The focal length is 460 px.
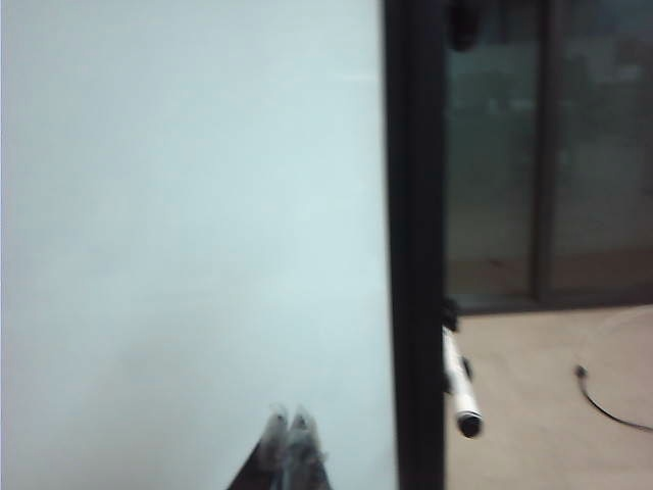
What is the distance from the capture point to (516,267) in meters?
2.138

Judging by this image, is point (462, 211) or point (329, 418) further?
point (462, 211)

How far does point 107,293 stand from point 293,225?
0.146 m

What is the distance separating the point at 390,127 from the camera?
28.6 cm

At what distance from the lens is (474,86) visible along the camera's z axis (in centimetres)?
187.8

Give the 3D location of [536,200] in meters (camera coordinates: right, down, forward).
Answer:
(0.883, -0.186, 2.018)

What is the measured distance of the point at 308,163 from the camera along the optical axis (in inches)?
11.75

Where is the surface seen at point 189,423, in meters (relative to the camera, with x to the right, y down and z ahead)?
(-0.113, 0.141, 0.367)

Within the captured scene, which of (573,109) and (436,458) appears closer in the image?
(436,458)

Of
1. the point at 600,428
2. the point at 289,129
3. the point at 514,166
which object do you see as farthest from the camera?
the point at 514,166

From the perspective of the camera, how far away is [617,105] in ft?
6.104

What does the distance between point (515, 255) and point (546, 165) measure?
420 millimetres

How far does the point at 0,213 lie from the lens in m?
0.322

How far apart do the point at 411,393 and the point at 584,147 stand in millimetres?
1933

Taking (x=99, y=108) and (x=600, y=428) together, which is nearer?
(x=99, y=108)

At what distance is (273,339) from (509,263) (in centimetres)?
198.8

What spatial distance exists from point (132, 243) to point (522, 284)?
2.116 meters

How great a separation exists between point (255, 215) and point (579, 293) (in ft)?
7.208

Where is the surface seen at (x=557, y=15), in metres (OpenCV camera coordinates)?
(0.855, -0.864, 1.767)

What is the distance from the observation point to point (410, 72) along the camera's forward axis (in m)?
0.270

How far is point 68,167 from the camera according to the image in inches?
12.16

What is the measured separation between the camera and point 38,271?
33.4 cm

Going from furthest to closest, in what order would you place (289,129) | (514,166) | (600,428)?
(514,166), (600,428), (289,129)
